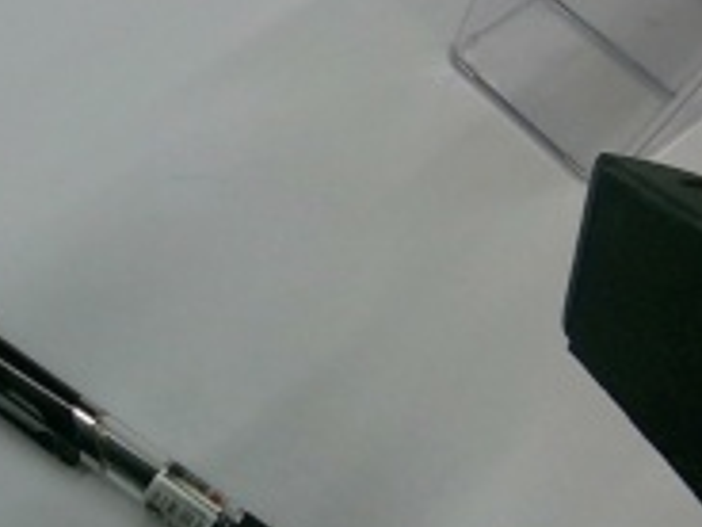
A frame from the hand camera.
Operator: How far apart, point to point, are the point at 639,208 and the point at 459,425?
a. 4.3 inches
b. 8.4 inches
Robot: a.
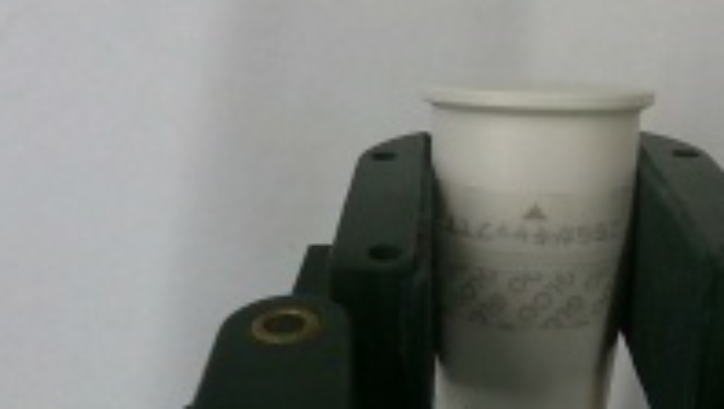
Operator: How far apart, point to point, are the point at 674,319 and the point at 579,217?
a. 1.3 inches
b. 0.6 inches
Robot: b.
